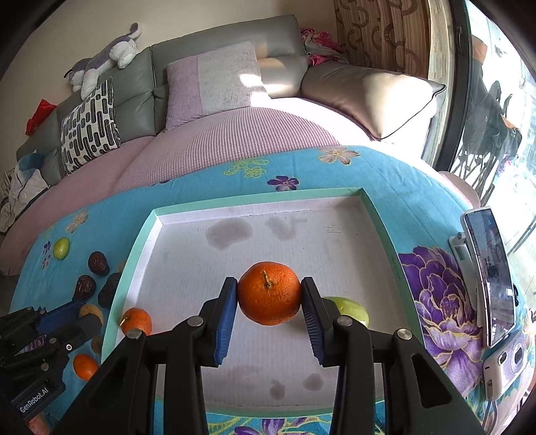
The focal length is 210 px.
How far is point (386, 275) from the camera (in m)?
0.182
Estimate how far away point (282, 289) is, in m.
0.107
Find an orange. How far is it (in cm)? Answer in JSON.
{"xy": [269, 293], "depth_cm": 10.5}
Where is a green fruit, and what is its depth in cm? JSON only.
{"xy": [352, 310], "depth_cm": 13.7}
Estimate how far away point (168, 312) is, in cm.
19.0
